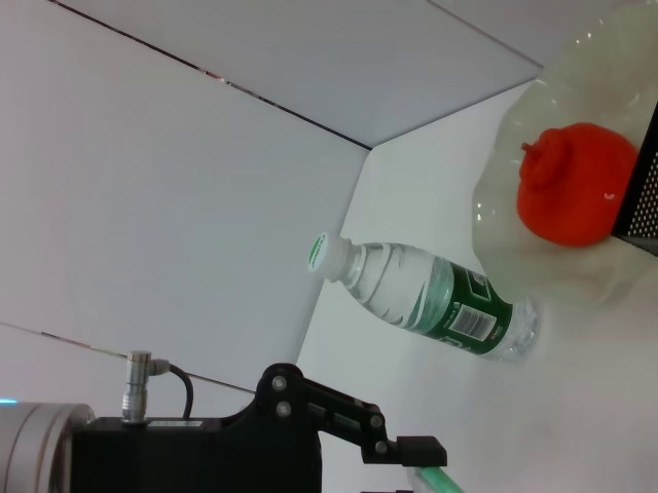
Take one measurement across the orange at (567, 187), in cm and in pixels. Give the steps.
Real size ≈ 8.5 cm
Edges: (550, 240), (589, 123)
Apparent size = √((589 − 550)² + (240 − 123)²) = 123 px
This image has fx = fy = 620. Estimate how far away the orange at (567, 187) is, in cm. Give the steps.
Distance = focal length × real size ÷ apparent size = 620 × 8.5 ÷ 123 = 42.8 cm
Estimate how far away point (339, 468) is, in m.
0.68
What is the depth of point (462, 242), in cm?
61.4
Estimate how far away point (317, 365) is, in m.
0.84
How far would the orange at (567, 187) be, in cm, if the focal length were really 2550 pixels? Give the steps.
Distance = focal length × real size ÷ apparent size = 2550 × 8.5 ÷ 123 = 176.2 cm
